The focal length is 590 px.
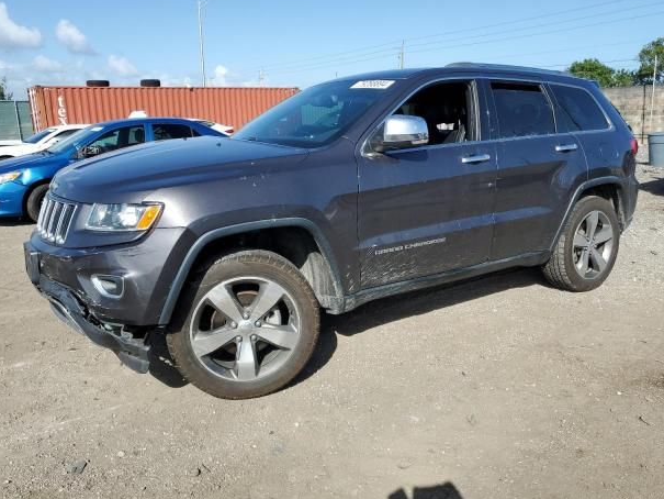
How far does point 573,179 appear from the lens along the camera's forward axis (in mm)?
4577

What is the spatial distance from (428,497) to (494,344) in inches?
68.1

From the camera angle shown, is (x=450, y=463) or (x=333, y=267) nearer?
(x=450, y=463)

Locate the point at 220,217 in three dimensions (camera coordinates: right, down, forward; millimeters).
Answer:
(-570, -165, 2994)

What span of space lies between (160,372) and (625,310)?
355 cm

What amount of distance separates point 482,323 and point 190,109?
1716 centimetres

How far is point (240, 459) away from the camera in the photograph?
2817 mm

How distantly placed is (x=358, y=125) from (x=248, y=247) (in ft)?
3.27

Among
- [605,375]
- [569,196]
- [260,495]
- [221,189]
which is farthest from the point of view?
[569,196]

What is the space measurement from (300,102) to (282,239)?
1414 millimetres

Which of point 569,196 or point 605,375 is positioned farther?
point 569,196

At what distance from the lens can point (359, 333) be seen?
14.0 ft

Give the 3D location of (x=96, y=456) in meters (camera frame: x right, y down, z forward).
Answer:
(-1.14, 1.00, 2.84)

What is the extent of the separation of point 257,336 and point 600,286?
3435 millimetres

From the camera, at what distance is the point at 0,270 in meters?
6.05

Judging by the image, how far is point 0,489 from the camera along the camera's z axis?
8.54ft

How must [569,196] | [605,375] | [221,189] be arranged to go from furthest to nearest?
[569,196] > [605,375] > [221,189]

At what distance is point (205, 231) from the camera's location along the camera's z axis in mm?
2965

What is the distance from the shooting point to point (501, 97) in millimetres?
4302

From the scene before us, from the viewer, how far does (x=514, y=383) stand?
11.5 feet

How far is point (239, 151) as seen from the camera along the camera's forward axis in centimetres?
346

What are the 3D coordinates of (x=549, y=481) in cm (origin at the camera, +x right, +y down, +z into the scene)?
(96, 103, 261)
